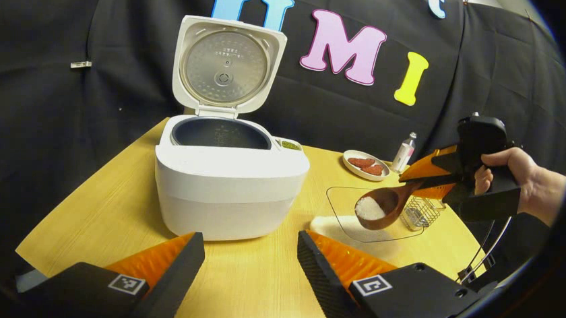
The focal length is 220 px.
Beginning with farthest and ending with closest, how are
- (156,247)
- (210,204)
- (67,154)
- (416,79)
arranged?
(416,79) > (67,154) > (210,204) > (156,247)

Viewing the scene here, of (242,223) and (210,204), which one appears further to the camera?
(242,223)

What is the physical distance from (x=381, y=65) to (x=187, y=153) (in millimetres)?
929

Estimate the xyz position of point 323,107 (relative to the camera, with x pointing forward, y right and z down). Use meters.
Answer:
(0.886, 0.179, -0.245)

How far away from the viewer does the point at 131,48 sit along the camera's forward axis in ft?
1.955

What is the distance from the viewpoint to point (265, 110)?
85.9 centimetres

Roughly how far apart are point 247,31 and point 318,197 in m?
0.492

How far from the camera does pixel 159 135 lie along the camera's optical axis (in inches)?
25.39

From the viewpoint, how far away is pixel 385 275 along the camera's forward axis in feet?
0.269

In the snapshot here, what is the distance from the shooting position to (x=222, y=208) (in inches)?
11.23

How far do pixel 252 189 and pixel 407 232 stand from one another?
456mm

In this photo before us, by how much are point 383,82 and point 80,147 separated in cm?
139.7

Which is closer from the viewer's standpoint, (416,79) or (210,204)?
(210,204)

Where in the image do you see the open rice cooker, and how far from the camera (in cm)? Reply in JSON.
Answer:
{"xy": [228, 176], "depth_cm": 25.8}

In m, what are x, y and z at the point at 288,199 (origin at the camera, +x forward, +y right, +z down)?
(0.325, 0.010, 0.070)

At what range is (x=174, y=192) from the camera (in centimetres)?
24.8

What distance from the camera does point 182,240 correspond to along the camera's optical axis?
0.127 metres

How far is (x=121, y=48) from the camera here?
57.4cm
